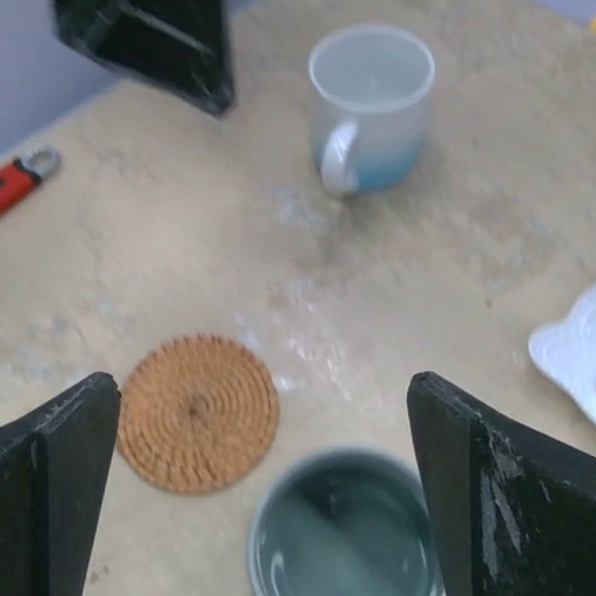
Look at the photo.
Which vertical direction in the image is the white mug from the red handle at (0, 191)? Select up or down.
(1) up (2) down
(1) up
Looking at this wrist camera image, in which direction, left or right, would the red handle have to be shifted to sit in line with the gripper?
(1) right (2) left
(1) right
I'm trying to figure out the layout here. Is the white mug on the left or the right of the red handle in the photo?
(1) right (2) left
(1) right
